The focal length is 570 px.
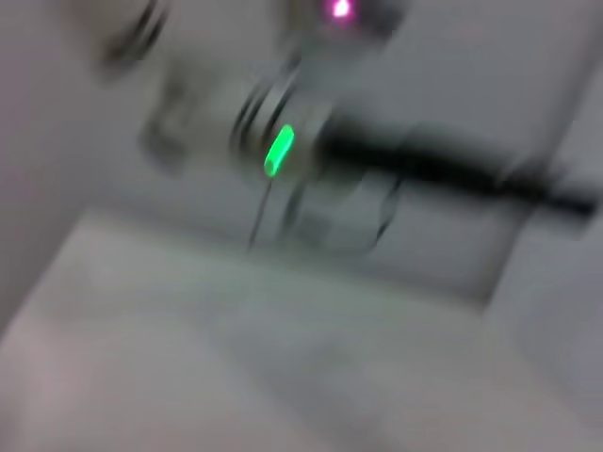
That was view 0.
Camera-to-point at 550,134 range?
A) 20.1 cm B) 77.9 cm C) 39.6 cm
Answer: B) 77.9 cm
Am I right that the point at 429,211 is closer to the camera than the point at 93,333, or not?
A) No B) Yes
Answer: A) No
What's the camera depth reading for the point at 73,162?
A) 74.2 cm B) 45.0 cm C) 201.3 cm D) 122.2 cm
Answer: A) 74.2 cm
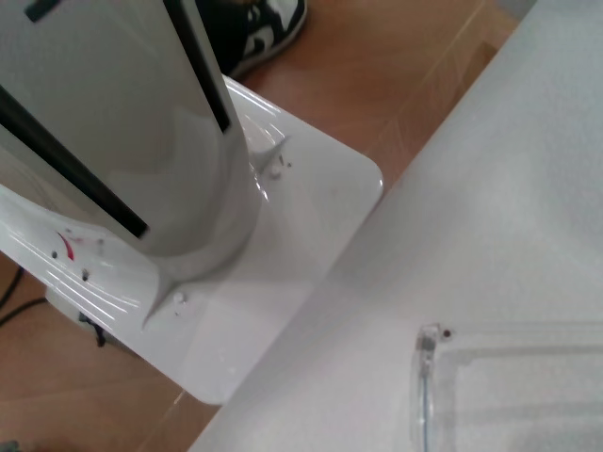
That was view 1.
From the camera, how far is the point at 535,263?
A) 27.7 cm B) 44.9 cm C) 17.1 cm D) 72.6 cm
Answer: A) 27.7 cm
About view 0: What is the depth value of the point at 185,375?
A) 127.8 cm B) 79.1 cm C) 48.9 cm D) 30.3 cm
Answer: C) 48.9 cm
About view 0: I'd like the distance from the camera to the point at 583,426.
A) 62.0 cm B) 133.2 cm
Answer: A) 62.0 cm
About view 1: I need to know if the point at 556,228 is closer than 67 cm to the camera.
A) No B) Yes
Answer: B) Yes
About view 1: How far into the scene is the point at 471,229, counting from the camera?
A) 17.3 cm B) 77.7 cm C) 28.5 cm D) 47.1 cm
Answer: C) 28.5 cm
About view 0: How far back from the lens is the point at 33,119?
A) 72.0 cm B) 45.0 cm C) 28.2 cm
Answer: A) 72.0 cm
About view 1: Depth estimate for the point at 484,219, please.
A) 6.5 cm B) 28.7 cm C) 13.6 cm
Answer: B) 28.7 cm
